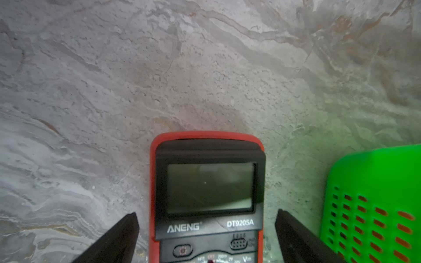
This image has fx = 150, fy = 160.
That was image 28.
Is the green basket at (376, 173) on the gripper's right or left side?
right
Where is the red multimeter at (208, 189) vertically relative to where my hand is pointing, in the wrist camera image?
up 0.01 metres
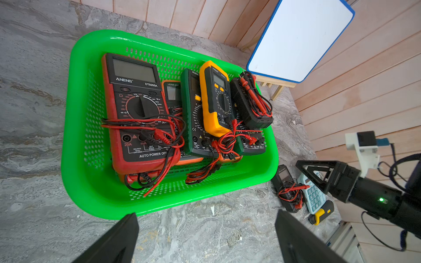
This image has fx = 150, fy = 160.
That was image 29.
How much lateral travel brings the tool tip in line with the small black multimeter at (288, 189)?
right 0.22 metres
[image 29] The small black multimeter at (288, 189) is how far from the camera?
0.40 metres
